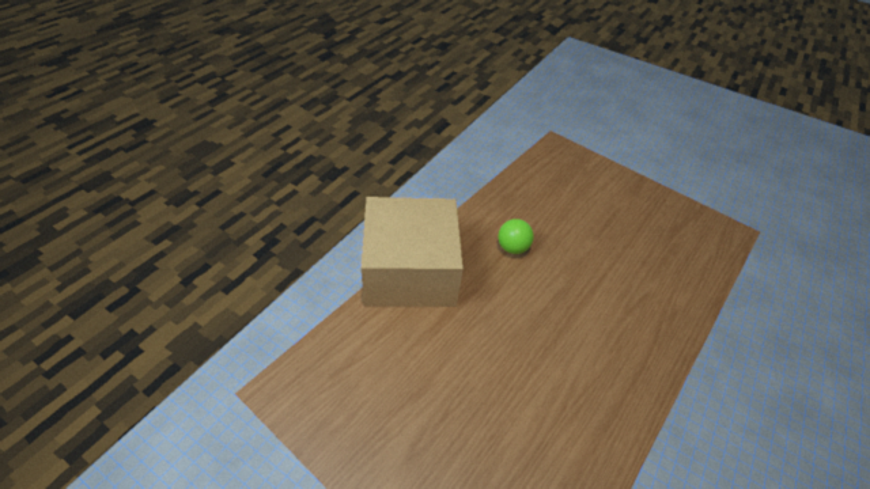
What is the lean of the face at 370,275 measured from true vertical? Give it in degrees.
1 deg.
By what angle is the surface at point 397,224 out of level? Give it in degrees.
0 deg.
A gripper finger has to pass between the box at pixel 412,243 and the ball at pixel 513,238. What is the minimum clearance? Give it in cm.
5.6 cm.
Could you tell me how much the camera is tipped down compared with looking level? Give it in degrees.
48 deg.
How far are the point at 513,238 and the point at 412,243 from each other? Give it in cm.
13.2 cm.
